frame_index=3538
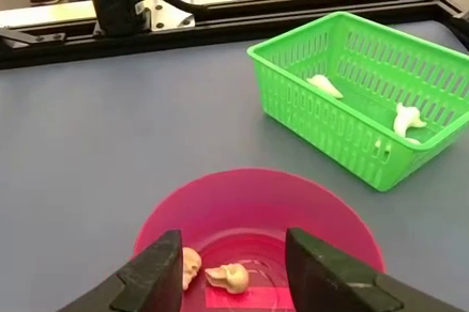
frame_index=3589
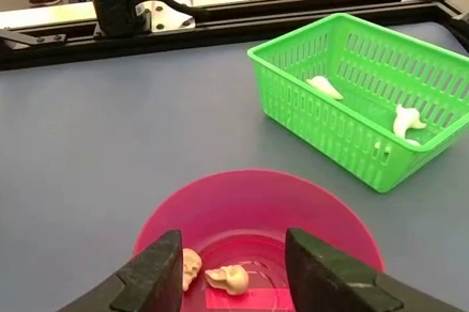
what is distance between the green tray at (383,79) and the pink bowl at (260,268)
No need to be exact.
About 21 centimetres.
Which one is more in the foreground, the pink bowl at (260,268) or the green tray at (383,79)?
The pink bowl.
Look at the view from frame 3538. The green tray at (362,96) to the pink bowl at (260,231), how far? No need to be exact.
About 18 centimetres.
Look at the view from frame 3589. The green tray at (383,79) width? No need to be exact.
About 14 centimetres.
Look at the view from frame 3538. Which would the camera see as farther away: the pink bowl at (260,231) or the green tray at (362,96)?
The green tray.
